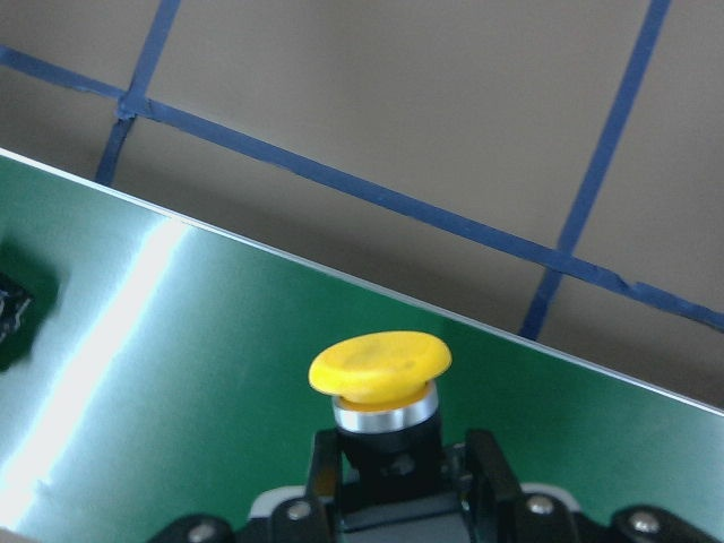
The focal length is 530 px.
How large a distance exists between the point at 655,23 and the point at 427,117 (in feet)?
0.41

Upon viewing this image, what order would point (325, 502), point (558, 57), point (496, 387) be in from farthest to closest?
point (558, 57)
point (496, 387)
point (325, 502)

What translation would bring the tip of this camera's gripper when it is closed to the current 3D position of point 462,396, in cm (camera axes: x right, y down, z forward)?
(2.8, -0.7, 5.4)

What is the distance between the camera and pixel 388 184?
0.919 feet

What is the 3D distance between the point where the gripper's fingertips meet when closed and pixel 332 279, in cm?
8.0

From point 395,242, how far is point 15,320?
0.18m

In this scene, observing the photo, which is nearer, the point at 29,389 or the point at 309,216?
the point at 29,389

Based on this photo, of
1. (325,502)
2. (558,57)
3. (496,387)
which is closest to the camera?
(325,502)

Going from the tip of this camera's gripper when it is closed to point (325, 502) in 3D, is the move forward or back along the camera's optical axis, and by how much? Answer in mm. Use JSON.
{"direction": "back", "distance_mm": 42}

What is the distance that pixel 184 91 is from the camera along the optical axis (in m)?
0.28

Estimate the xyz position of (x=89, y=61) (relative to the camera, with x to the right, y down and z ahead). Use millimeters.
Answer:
(-148, -113, 282)

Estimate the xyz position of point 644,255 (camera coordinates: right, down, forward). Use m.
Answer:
(0.147, -0.009, 0.277)

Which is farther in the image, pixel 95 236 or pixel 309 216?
pixel 309 216

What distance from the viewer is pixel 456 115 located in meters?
0.28

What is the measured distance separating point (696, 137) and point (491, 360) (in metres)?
0.17

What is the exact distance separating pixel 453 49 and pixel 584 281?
140 millimetres

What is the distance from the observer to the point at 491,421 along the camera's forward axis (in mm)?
215

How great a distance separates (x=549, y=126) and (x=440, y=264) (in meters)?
0.09

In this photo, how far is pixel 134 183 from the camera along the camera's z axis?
28.5 centimetres

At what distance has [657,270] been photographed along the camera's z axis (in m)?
0.28

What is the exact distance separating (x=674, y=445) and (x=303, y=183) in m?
0.21

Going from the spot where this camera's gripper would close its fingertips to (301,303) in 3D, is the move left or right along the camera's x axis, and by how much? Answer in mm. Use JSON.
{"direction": "left", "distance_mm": 37}

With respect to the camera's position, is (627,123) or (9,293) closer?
(9,293)

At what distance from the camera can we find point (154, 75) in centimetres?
28.1

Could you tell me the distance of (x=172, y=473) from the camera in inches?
8.63

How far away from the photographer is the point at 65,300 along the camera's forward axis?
219 mm

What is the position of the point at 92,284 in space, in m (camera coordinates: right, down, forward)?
(-0.113, 0.005, 0.217)
